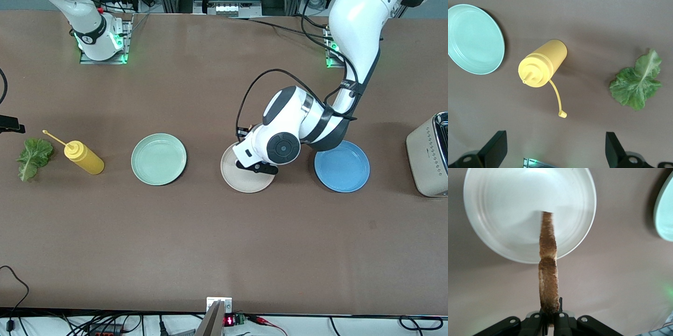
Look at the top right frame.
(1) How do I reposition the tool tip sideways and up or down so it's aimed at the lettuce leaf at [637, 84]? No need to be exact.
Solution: 19 cm to the right, 0 cm up.
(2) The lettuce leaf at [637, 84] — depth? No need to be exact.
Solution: 43 cm.
